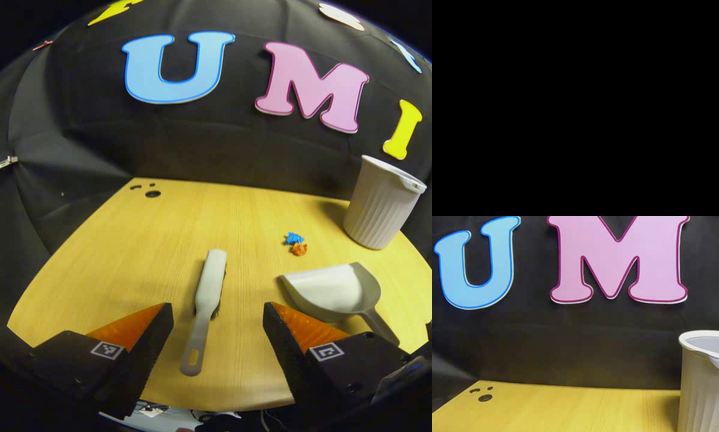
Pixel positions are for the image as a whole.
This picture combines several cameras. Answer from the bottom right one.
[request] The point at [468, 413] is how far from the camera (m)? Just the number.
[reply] 0.587
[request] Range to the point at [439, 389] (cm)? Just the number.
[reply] 80.0
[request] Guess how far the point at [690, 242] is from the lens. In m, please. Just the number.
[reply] 0.500
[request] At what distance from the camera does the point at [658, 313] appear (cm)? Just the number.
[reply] 57.3
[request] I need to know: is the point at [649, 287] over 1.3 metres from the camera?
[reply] Nope
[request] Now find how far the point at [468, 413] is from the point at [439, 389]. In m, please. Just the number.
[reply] 0.331
